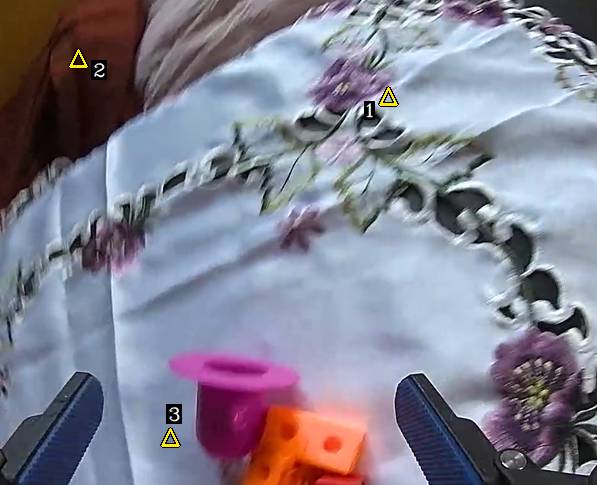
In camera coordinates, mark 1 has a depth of 25.0 cm.
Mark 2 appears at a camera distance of 45.9 cm.
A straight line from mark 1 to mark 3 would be 25.0 cm long.
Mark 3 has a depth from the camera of 17.6 cm.
